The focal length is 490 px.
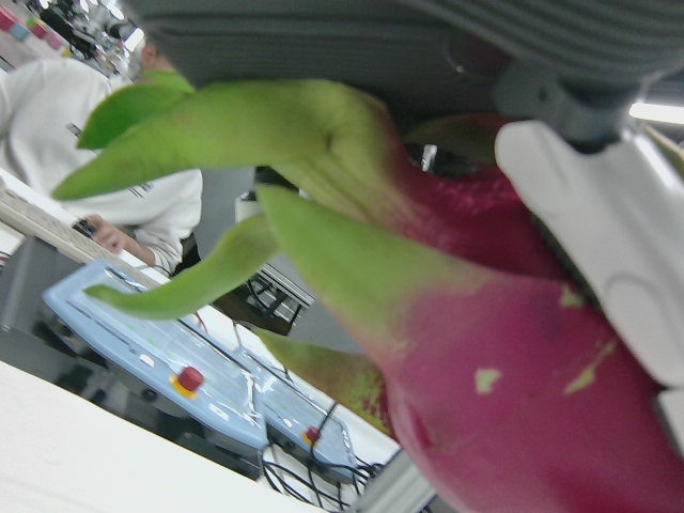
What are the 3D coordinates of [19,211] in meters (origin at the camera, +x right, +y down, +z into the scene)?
(-0.519, -0.069, 0.789)

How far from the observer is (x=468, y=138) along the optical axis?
0.093 metres

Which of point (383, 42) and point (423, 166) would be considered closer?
point (383, 42)

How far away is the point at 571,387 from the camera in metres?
0.081

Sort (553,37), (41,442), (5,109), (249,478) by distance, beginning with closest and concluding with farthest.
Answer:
(553,37)
(41,442)
(249,478)
(5,109)

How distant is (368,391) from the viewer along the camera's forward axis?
0.378 feet

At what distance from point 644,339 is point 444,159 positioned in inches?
1.90

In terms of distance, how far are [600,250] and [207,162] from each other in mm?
70

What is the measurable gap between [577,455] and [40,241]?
2.440ft

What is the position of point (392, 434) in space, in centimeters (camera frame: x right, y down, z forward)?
(1.1, 4.0, 11.1)

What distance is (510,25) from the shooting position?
6.4 cm

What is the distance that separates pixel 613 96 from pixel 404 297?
0.150 feet

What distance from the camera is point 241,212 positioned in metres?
0.134

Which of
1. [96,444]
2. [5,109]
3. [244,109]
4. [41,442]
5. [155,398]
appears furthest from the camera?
[5,109]

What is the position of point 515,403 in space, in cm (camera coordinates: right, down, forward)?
(2.9, 2.5, 8.4)

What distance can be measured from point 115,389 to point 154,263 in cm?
75.9

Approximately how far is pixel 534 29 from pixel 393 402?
0.232ft

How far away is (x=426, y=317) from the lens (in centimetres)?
8.9

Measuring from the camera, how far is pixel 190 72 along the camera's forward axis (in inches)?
3.60

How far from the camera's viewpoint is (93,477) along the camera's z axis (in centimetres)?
37.1

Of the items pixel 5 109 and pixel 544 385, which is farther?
pixel 5 109

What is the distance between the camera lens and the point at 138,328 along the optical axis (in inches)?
23.08

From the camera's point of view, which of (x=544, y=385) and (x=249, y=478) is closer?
(x=544, y=385)
